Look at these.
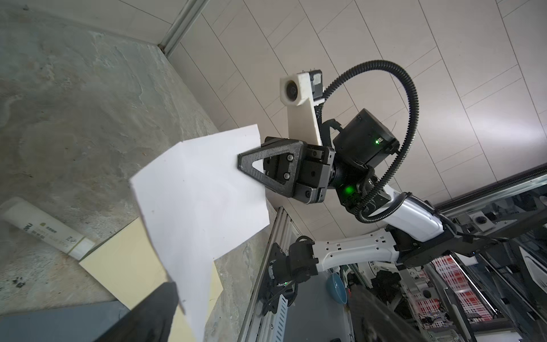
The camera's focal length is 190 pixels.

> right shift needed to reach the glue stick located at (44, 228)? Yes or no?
no
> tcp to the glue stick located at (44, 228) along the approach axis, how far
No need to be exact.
13 centimeters
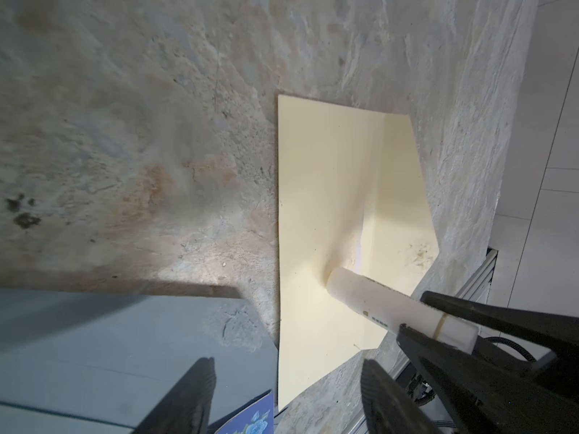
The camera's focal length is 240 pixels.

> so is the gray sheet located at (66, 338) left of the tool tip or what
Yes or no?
yes
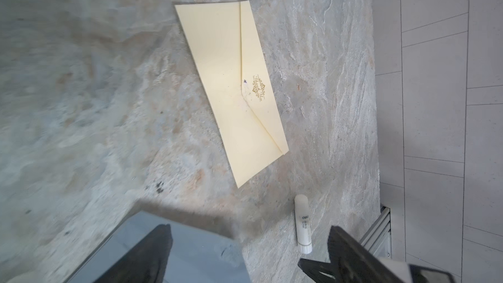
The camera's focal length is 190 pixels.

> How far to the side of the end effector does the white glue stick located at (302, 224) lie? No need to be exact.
right by 9 centimeters
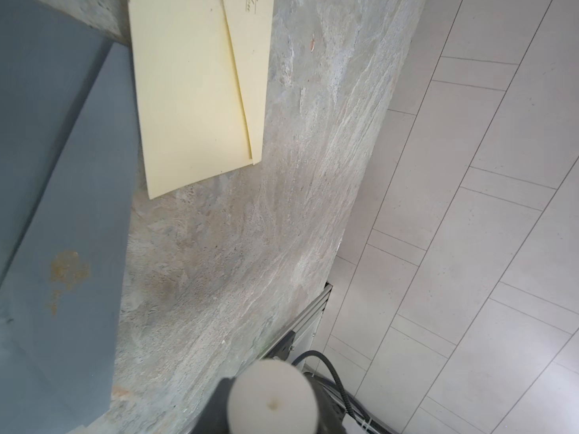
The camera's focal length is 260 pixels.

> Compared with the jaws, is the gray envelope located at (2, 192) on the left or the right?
left
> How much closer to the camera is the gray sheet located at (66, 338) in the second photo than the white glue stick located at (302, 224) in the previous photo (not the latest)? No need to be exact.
22 centimeters
